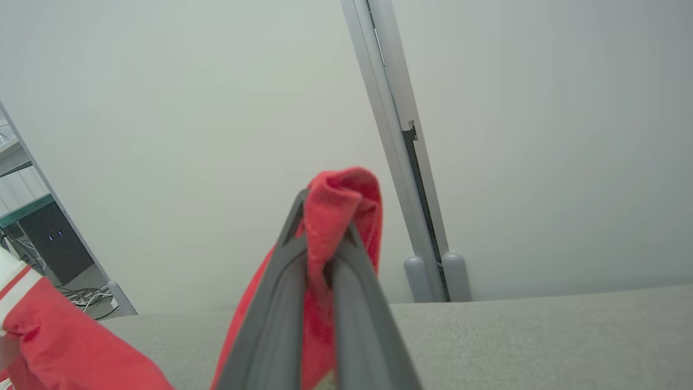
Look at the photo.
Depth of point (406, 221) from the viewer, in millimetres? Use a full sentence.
Looking through the camera, point (406, 221) is about 574 millimetres away.
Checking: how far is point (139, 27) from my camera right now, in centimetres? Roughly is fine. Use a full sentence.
Relative to the camera, point (139, 27) sits at a depth of 54 centimetres.
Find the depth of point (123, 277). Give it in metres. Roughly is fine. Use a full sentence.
The estimated depth of point (123, 277) from the camera is 0.91 metres.
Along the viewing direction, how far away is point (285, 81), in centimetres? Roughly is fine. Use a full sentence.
The estimated depth of point (285, 81) from the camera is 51 centimetres.
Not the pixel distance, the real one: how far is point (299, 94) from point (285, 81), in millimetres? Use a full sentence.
The straight-line distance between point (299, 94) and point (285, 81) is 33 millimetres.
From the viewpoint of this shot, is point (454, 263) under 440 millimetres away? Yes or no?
no
